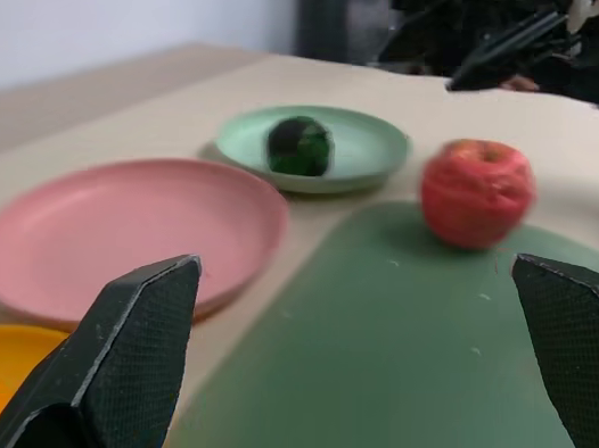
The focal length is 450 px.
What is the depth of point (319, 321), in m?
0.256
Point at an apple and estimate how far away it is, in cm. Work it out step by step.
Position in the image: (478, 184)
Edge pixels: (420, 193), (534, 193)
Apparent size = 534 - 420 = 114 px
True size ≈ 7.4 cm
Depth = focal length × true size / apparent size = 450 × 7.4 / 114 = 29.2 cm
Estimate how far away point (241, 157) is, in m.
0.432
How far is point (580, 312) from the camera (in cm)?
7.6
